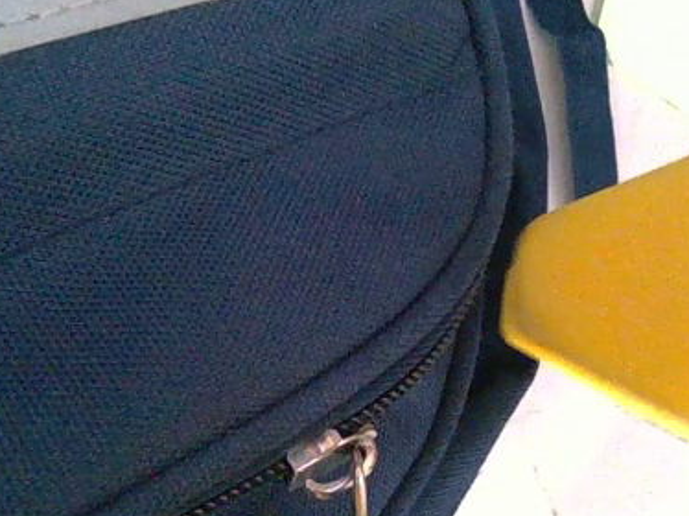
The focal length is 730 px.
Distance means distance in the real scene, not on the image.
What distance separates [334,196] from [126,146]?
0.031 m

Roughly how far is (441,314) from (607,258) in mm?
43

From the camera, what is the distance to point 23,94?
83 millimetres

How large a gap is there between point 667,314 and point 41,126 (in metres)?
0.071

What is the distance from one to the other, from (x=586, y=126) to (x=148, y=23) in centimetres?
16.7

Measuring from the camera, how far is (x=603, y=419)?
0.238 metres

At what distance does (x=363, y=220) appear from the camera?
4.38 inches

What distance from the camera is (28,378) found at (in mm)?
83

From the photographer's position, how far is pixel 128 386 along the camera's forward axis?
89 millimetres

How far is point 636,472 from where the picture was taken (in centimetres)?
24.2

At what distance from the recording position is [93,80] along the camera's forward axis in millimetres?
87

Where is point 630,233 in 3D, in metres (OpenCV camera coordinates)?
(0.030, -0.003, 0.076)

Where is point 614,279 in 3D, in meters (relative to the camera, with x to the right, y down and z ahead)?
(0.029, 0.002, 0.077)

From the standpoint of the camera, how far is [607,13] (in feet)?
0.831

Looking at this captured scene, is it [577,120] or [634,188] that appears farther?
[577,120]

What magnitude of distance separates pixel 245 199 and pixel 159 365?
2.5cm

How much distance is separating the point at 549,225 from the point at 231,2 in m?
0.051

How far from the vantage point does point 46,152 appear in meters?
0.084

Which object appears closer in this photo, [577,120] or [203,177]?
[203,177]

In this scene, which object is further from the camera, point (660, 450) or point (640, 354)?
point (660, 450)

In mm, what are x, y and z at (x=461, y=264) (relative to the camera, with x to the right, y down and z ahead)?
(20, 1, 123)
